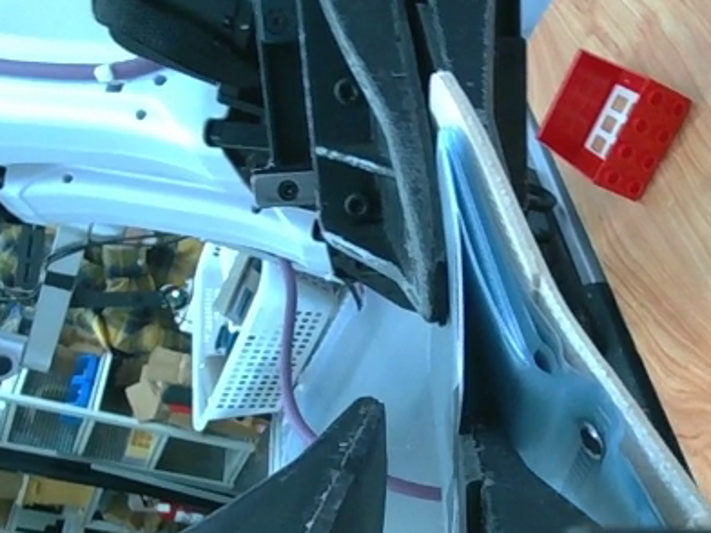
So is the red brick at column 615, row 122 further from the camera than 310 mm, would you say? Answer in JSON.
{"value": true}

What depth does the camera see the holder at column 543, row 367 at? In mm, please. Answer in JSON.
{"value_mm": 133}

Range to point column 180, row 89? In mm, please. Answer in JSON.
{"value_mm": 370}

